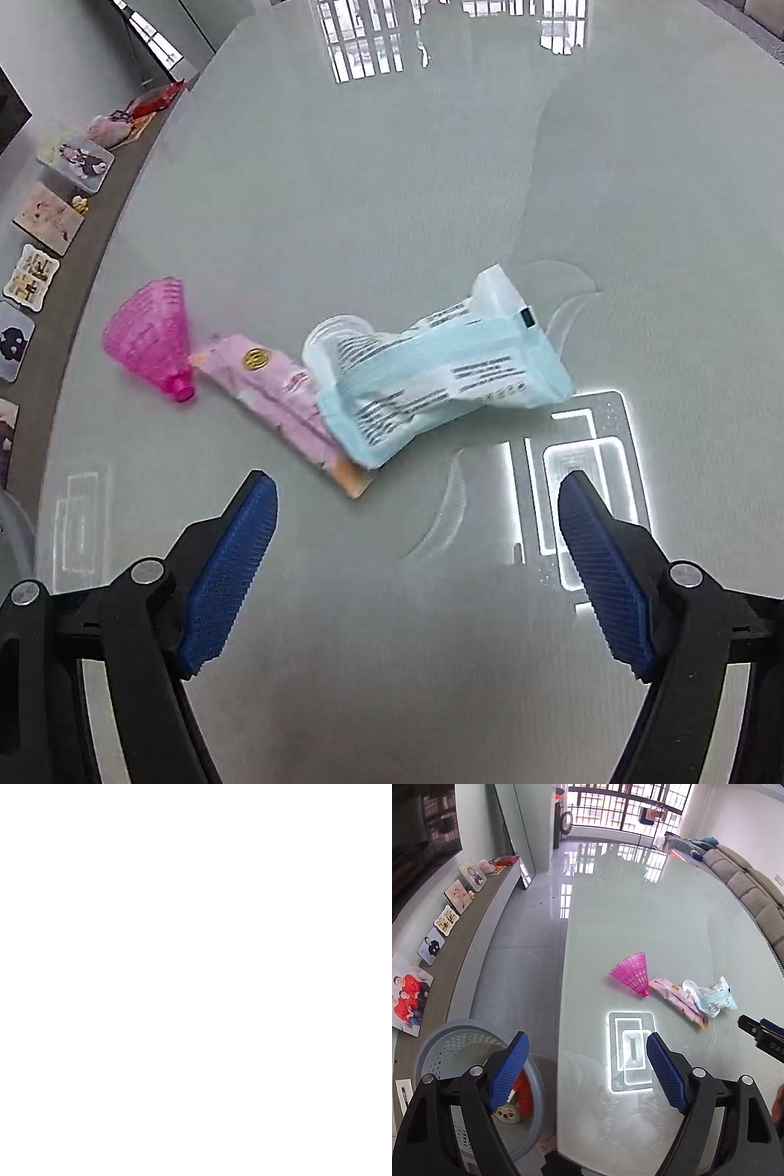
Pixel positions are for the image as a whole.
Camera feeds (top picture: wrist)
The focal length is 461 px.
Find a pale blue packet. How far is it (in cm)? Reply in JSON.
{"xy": [446, 371], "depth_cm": 19.1}
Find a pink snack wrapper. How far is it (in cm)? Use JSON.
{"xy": [281, 405], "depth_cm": 22.2}
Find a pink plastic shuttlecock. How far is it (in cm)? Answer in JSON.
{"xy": [150, 341], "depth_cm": 23.6}
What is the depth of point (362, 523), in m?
0.21
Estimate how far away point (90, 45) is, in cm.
102.7
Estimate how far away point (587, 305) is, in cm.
24.5
